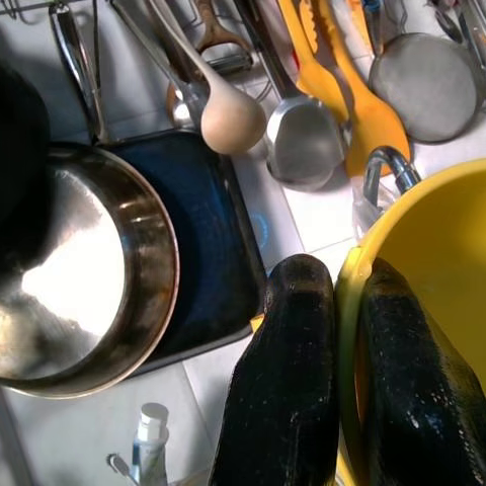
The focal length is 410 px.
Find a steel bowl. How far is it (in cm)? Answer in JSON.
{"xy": [79, 275], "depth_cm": 39.7}
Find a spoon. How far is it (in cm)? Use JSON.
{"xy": [233, 122], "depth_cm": 44.6}
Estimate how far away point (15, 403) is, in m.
0.46
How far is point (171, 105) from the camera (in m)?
0.50
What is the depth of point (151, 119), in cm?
50.2
